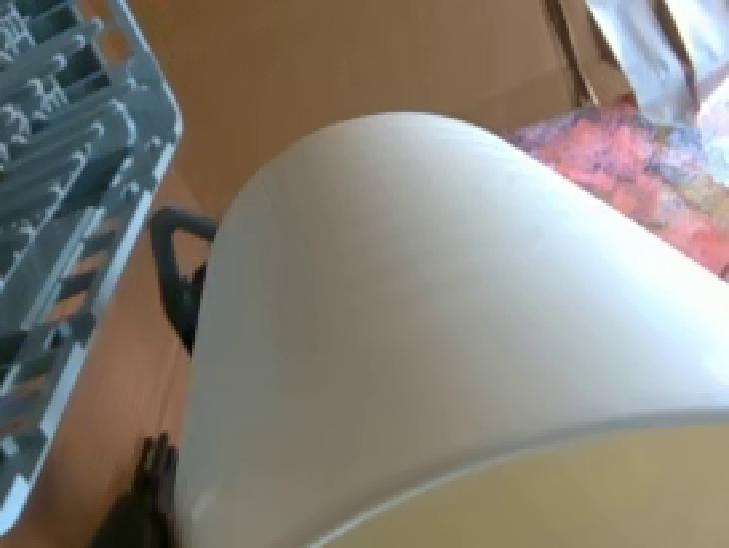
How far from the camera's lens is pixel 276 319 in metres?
0.088

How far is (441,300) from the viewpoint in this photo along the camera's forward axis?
78 millimetres

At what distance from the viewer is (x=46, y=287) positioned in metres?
0.485

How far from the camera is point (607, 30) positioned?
0.970m

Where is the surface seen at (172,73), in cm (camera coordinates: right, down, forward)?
(-21.2, -22.3, 93.6)

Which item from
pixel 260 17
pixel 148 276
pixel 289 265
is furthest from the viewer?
pixel 260 17

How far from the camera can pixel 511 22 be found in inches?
37.40

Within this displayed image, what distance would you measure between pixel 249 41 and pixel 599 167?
416mm

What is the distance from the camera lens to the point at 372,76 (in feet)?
3.142

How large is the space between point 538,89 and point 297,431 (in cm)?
96.1

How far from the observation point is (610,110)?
3.322ft

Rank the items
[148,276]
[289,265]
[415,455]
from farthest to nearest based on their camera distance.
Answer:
[148,276]
[289,265]
[415,455]

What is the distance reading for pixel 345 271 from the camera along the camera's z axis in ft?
0.291

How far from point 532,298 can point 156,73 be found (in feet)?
2.191

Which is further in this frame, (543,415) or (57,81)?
(57,81)

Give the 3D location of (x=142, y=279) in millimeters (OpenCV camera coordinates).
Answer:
(-203, 5, 779)

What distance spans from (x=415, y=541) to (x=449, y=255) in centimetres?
5.0

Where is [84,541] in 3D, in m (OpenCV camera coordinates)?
(-0.180, 0.173, 0.544)

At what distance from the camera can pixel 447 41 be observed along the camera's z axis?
95.1 centimetres

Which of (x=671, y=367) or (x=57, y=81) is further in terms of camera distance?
(x=57, y=81)

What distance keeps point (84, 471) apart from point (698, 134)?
2.551ft

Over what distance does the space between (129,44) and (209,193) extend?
1.099 feet

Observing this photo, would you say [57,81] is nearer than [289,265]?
No
